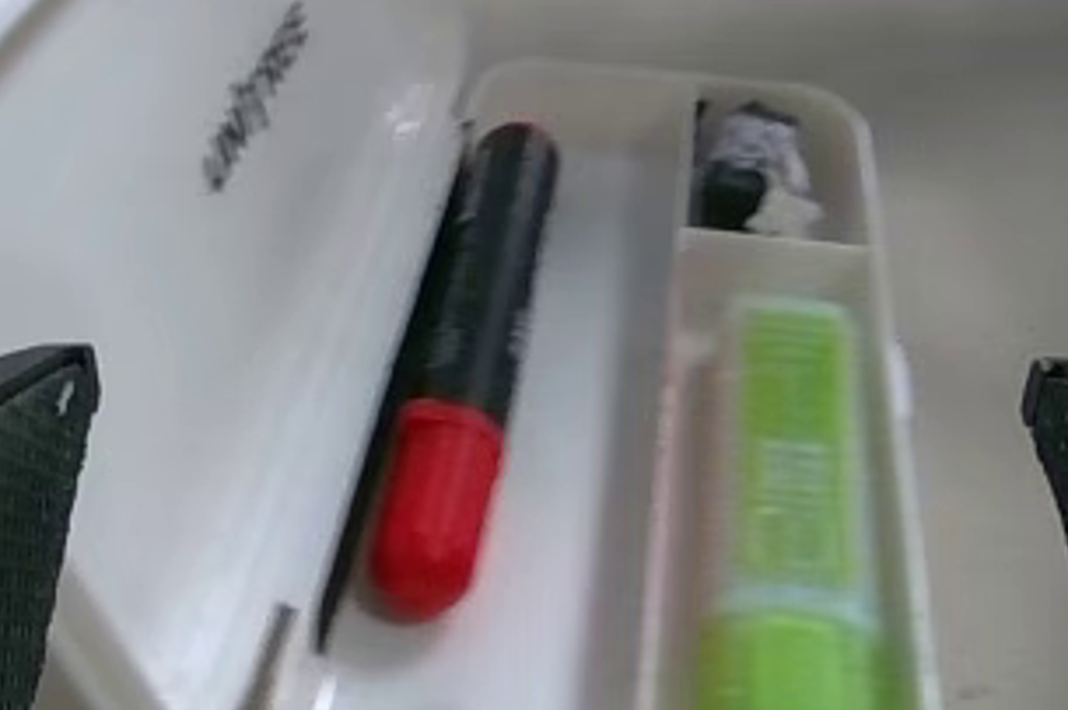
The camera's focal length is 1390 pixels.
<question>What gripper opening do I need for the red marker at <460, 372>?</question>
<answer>Approximately 0.015m.</answer>
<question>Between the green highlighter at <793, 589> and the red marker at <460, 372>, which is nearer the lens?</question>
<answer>The green highlighter is closer to the camera.</answer>
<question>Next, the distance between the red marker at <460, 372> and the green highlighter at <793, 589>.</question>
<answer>0.061m or so.</answer>
